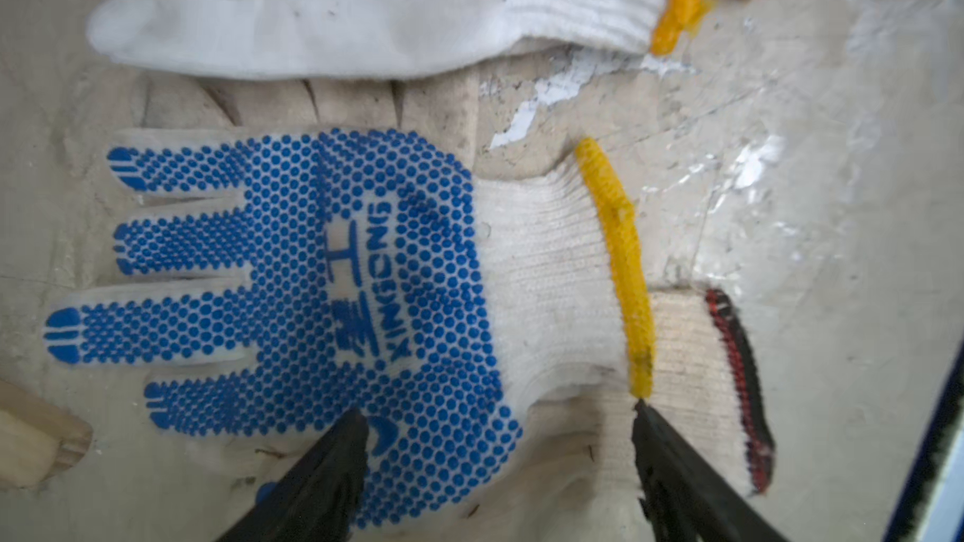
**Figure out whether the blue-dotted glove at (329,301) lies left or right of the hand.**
Left.

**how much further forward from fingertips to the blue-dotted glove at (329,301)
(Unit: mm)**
Approximately 35mm.

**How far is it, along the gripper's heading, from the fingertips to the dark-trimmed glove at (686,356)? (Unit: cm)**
Approximately 2.3cm.

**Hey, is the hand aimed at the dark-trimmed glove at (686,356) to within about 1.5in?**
No.

